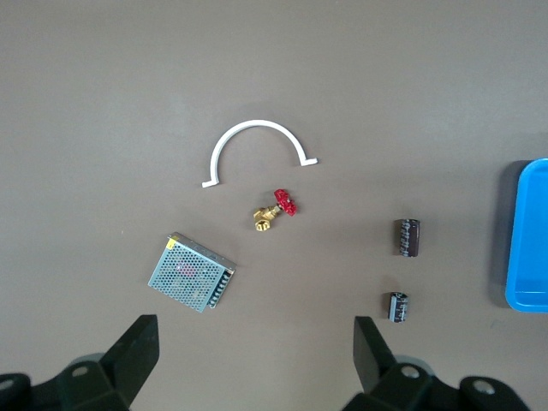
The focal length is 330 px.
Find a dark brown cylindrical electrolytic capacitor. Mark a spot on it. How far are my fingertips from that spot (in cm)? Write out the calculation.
Where the fingertips would meet: pixel (255, 334), depth ≈ 16.4 cm
Dark brown cylindrical electrolytic capacitor: pixel (409, 231), depth ≈ 55.8 cm
Ahead = object depth − fingertip depth = 55.8 − 16.4 = 39.4 cm
Right of the fingertips ≈ 23.5 cm
Down from the fingertips ≈ -2.4 cm
Straight-line distance = √(ahead² + right² + down²) = √(39.4² + 23.5² + (-2.4)²) = 45.9 cm
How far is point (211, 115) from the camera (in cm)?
57.1
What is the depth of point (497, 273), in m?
0.593
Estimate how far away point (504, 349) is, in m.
0.616
